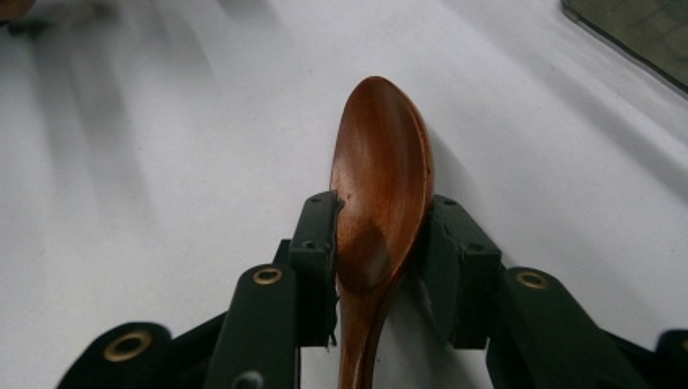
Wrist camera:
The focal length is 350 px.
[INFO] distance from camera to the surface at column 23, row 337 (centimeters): 12.4
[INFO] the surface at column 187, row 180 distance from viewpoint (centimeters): 14.0
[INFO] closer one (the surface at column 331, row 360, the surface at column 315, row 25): surface at column 331, row 360
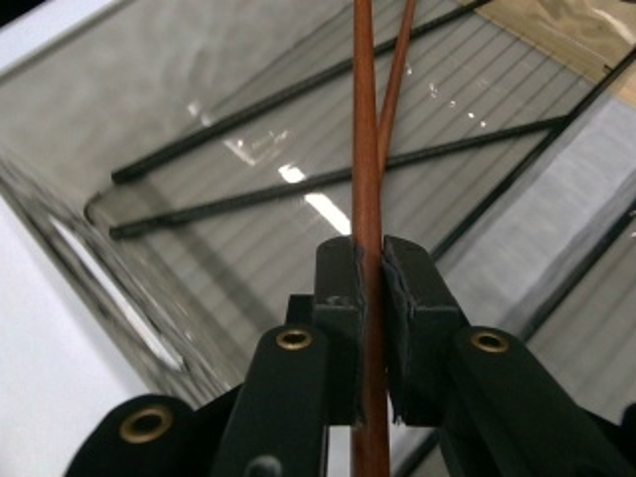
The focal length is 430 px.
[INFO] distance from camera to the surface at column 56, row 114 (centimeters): 17.9
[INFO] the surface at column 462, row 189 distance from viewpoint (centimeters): 20.6
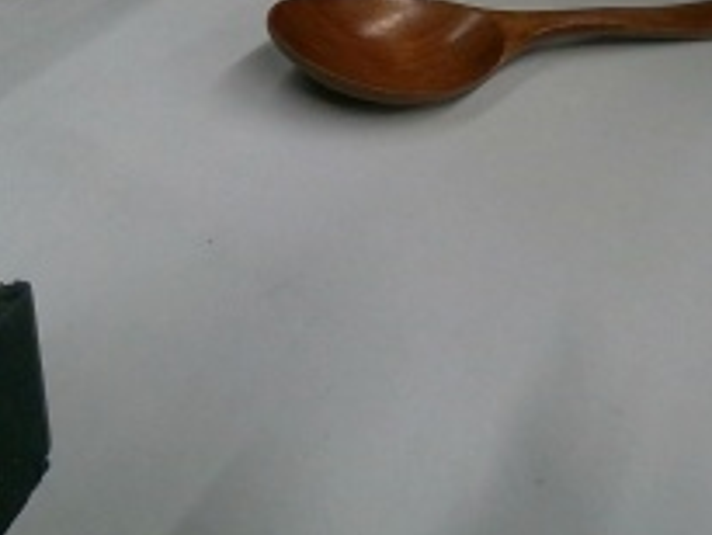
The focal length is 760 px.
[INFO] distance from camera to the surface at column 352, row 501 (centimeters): 13.3
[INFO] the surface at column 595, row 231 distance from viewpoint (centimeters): 18.2
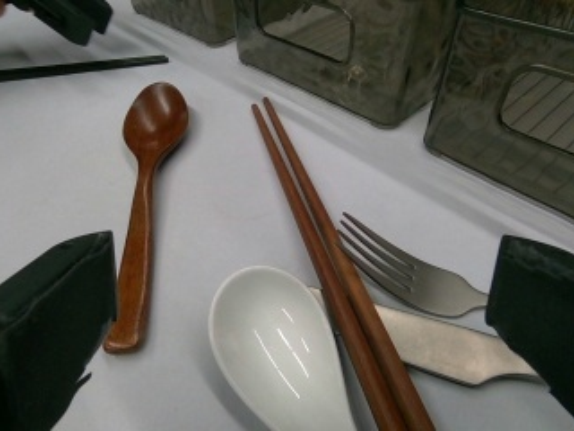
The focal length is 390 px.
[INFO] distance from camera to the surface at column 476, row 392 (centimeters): 13.8
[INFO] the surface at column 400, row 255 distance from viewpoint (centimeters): 17.6
